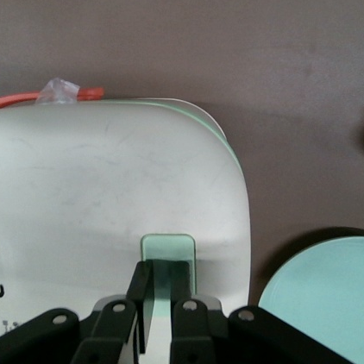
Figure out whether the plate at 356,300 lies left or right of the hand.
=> Right
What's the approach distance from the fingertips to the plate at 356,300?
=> 0.184 meters
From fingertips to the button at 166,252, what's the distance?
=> 0.010 meters
